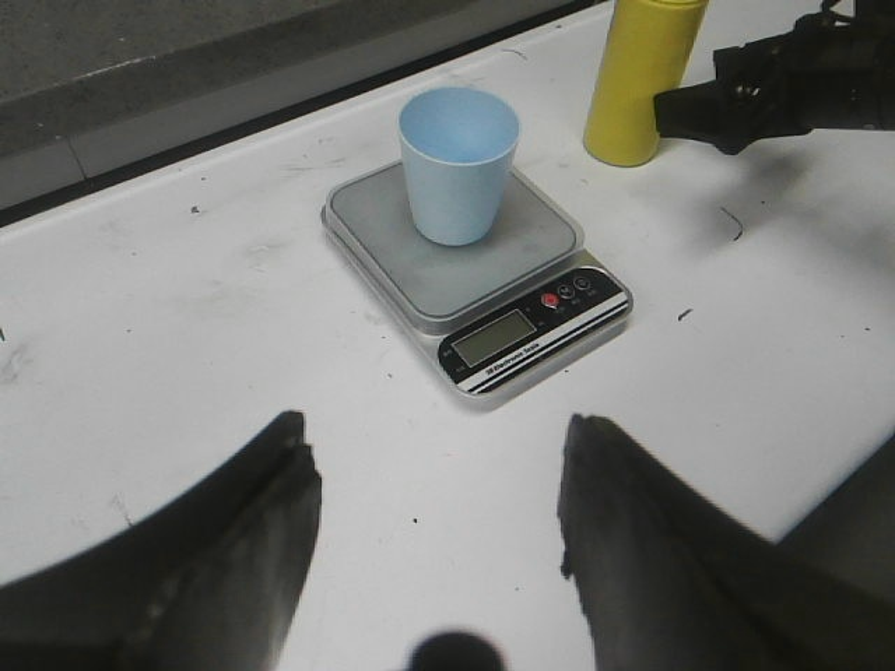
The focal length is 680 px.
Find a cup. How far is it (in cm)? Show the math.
Pixel: (457, 132)
Edge pixels: (459, 88), (459, 245)
Size in the image = 245 − 88 = 157 px
True size ≈ 10.0 cm
Depth = focal length × true size / size in the image = 680 × 10.0 / 157 = 43.3 cm
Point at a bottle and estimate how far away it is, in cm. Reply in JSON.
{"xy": [650, 38], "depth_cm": 48.1}
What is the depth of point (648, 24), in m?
0.471
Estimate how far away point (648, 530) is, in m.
0.086
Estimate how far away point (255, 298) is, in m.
0.480
